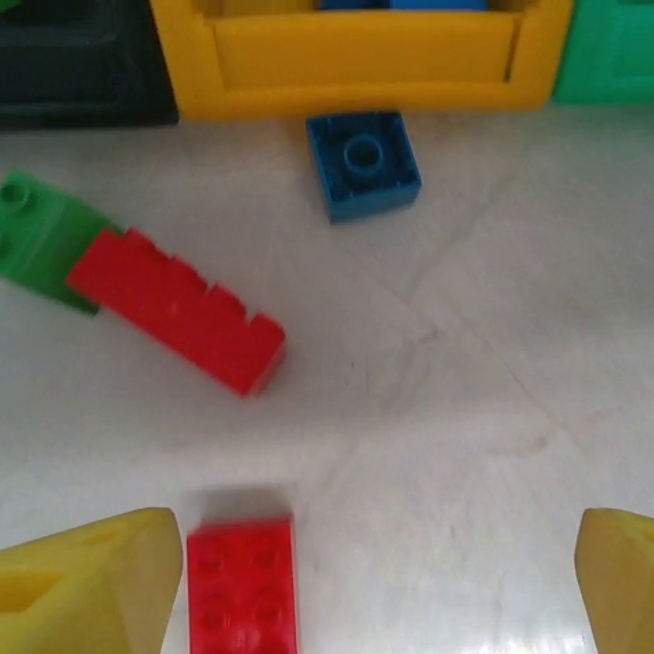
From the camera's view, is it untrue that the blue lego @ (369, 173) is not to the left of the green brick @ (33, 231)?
no

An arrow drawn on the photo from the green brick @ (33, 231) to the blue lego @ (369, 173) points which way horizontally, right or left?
right

